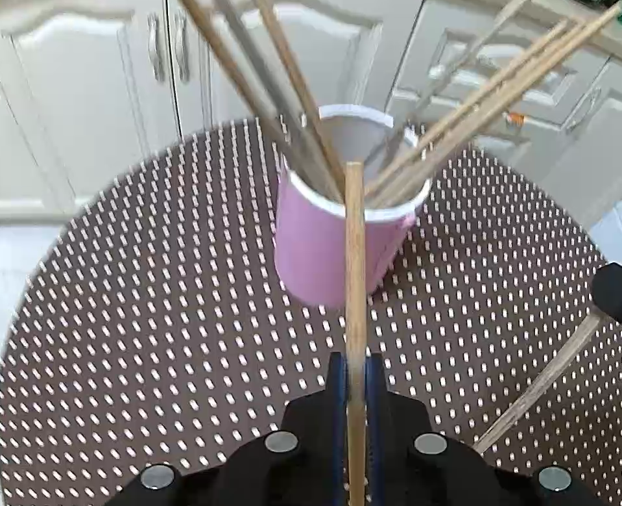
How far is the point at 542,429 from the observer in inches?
9.34

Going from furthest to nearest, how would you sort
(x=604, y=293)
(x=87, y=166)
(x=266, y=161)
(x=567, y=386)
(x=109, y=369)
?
1. (x=87, y=166)
2. (x=266, y=161)
3. (x=567, y=386)
4. (x=109, y=369)
5. (x=604, y=293)

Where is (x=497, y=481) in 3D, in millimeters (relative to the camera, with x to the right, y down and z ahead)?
(34, 43, 60)

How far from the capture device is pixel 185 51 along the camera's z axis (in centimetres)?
59.0

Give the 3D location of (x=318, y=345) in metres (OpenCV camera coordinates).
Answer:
(0.004, 0.060, 0.257)

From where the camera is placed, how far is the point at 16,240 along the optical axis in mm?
996

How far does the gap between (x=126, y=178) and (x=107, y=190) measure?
0.019 meters

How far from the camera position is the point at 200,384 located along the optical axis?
0.236 m

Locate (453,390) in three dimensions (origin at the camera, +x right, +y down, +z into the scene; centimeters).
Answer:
(9.6, 9.4, 24.9)

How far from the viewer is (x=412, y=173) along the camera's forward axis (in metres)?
0.196

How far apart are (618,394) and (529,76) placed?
11.09 inches

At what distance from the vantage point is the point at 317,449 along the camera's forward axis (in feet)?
0.254

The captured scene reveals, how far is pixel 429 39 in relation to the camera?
1.893 ft

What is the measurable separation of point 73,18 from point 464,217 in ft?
2.188

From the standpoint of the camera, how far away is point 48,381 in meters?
0.220

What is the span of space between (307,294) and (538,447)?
0.202 m

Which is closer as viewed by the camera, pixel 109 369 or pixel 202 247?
pixel 109 369

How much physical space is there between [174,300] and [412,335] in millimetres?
165

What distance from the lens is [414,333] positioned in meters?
0.268

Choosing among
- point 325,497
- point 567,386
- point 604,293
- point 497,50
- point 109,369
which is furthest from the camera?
point 497,50

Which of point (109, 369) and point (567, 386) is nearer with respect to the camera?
point (109, 369)

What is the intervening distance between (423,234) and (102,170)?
31.55 inches

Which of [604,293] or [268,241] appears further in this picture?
[268,241]
